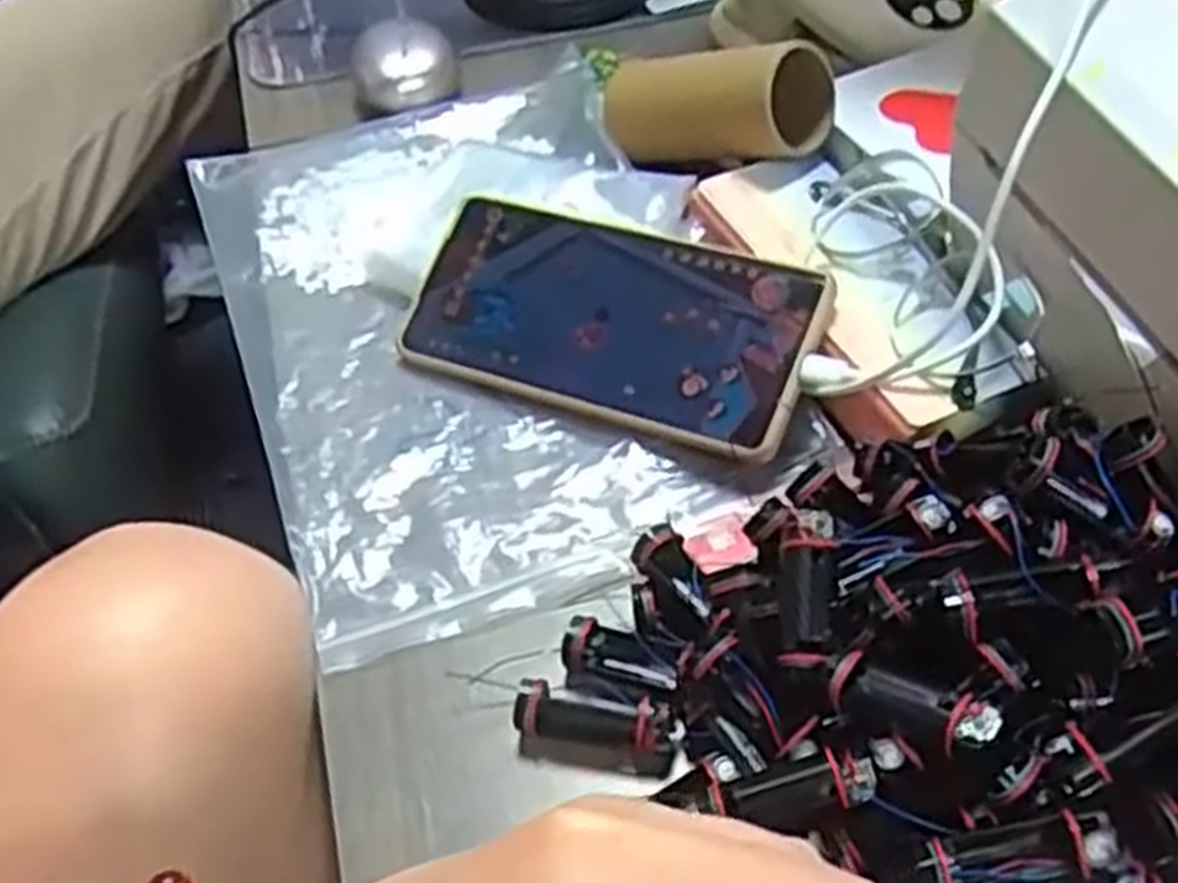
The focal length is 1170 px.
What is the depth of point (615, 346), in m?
0.444
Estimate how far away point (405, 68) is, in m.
0.566
